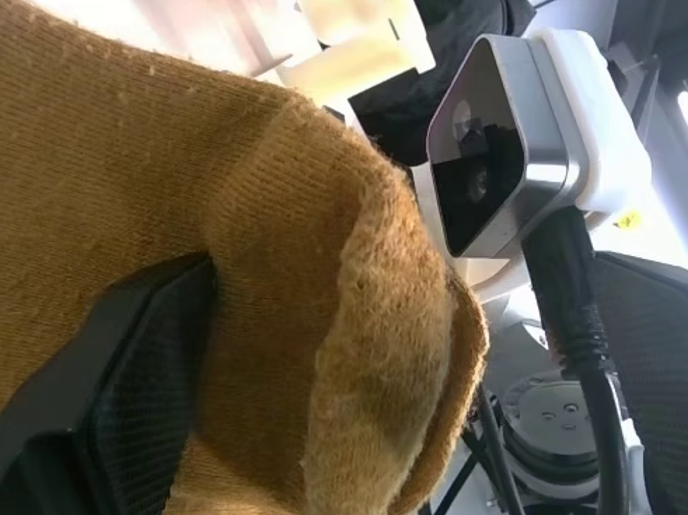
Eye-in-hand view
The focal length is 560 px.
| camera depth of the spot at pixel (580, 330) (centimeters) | 10 |
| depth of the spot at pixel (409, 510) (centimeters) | 10 |
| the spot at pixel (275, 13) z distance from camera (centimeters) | 42 |
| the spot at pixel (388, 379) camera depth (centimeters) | 8 |
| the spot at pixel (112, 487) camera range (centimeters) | 6 |
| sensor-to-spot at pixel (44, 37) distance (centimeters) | 8 |
